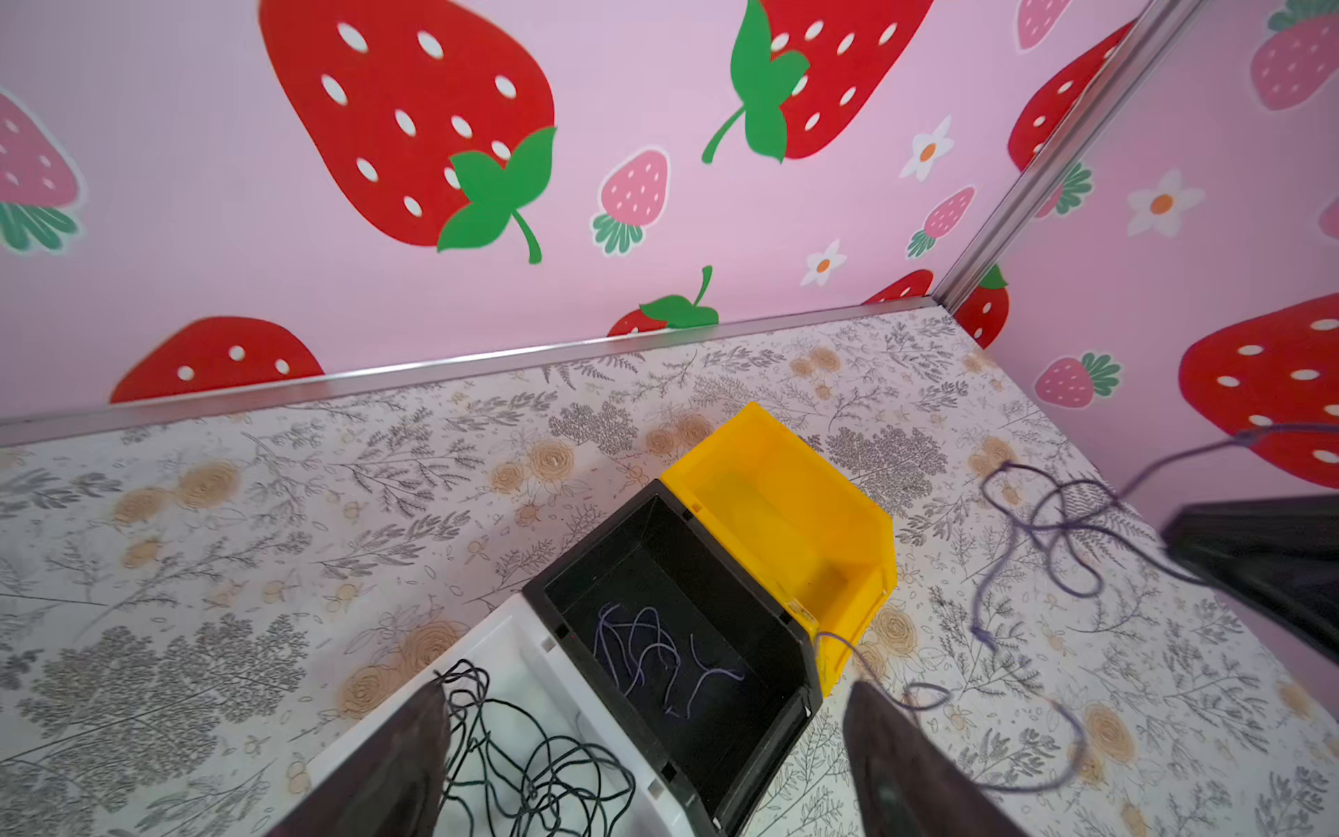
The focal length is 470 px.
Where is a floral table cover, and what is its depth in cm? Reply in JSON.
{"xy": [248, 565], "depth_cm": 33.5}
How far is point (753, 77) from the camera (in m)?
0.392
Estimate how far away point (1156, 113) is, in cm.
50.6
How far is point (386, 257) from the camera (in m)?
0.394
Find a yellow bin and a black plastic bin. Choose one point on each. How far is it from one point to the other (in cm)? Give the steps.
Yellow bin: pixel (797, 524), depth ≈ 42.6 cm
Black plastic bin: pixel (653, 559), depth ≈ 38.9 cm
Difference in the image plane ≈ 13.4 cm
Depth difference = 42.6 - 38.9 = 3.7 cm
Total distance = sqrt(difference in the image plane^2 + depth difference^2) = sqrt(13.4^2 + 3.7^2) = 13.9 cm
